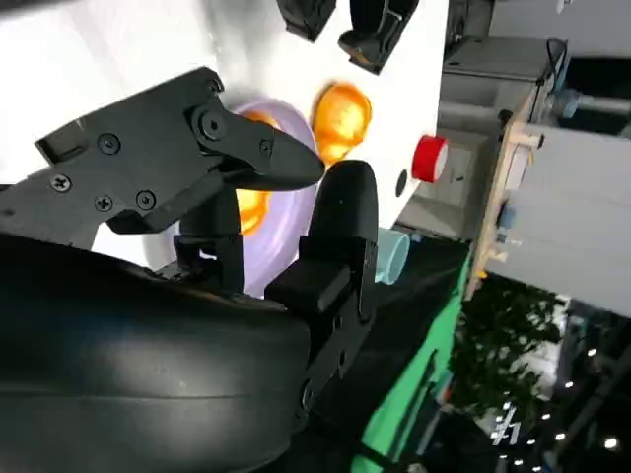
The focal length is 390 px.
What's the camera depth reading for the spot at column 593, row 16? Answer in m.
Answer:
2.38
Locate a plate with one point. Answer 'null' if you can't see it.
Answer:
column 280, row 211
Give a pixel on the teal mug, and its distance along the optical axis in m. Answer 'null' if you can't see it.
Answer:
column 389, row 258, 0.52 m
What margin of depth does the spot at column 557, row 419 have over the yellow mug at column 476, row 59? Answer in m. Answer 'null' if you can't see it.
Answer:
null
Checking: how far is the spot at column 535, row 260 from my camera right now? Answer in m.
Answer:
2.34
